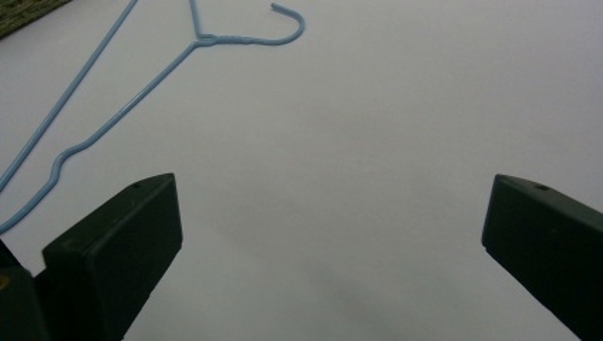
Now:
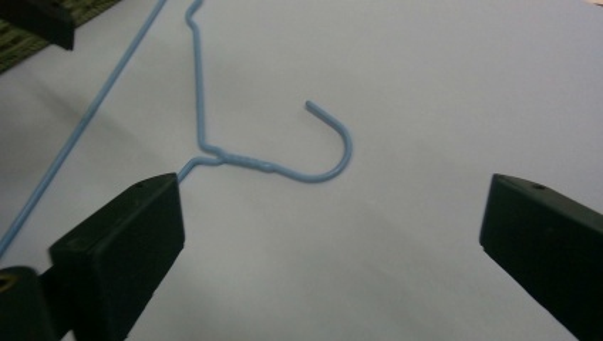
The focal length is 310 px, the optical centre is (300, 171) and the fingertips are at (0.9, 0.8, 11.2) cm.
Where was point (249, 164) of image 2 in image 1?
[234, 40]
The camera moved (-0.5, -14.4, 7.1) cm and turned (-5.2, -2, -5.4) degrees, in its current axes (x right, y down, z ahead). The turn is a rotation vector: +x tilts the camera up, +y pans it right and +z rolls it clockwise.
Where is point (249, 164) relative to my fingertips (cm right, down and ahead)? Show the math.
Match in image 1: (234, 40)
Lens distortion: small
With the camera's turn undone = (234, 40) rotated by (5.2, 2, 5.4) degrees = (257, 1)
Parallax in y = 1 - 164 = -163 px
Pixels from centre = 1 - 171 = -170 px
Depth = (focal length · move down - pixels from centre · move ahead) / parallax = (310 · (-14.4) - (-170) · 7.1) / (-163) = (-4464 - (-1207)) / (-163) = -3257 / (-163) = 20.0 cm
Right of the camera = (x - centre x) · depth / focal length = (249 - 300) · 20.0 / 310 = -3.3 cm
Down from the camera = (y - centre y) · depth / focal length = (164 - 171) · 20.0 / 310 = -0.5 cm
Offset = (right, down, depth) - fingertips = (-3.3, -0.5, 20.0) - (0.9, 0.8, 11.2) = (-4.2, -1.3, 8.8) cm
If I closed now, would that point be between the fingertips? no
